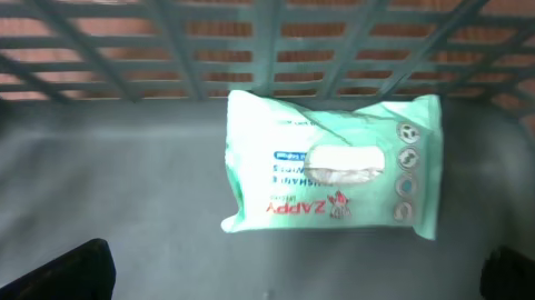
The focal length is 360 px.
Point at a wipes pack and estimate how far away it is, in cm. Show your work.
Location: (333, 167)
Opposite edges: (226, 160), (441, 167)
Size in pixels = √((441 - 226)² + (167 - 160)²) = 215 px
Real size ≈ 13.1 cm
Depth = focal length × real size / size in pixels = 360 × 13.1 / 215 = 21.9 cm
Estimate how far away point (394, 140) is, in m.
0.217
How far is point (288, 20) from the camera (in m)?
0.141
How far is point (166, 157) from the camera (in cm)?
21.6
